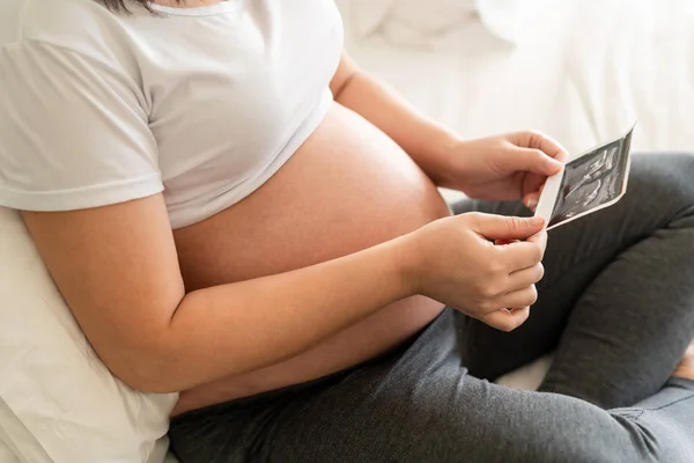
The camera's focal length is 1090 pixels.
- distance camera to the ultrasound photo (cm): 81.0
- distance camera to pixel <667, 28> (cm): 114.1
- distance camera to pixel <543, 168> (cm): 85.7
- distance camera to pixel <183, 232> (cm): 76.1
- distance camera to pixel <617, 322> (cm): 85.2
